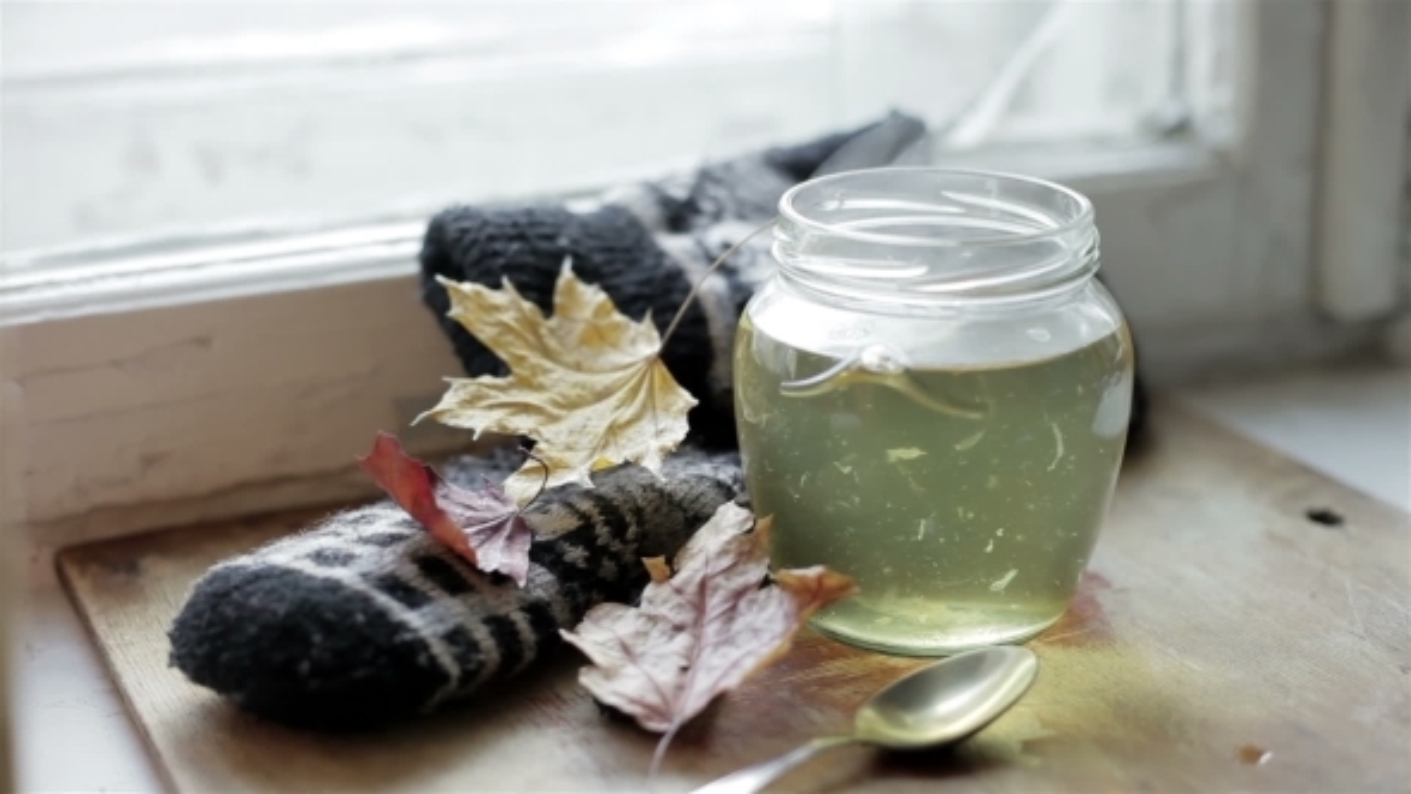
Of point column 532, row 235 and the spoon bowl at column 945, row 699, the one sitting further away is point column 532, row 235.
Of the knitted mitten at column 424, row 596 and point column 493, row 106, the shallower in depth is the knitted mitten at column 424, row 596.
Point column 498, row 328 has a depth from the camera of 65.7 centimetres.
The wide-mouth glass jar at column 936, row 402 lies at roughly 58.7 centimetres from the camera.
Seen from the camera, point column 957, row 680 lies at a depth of 58.7 centimetres.
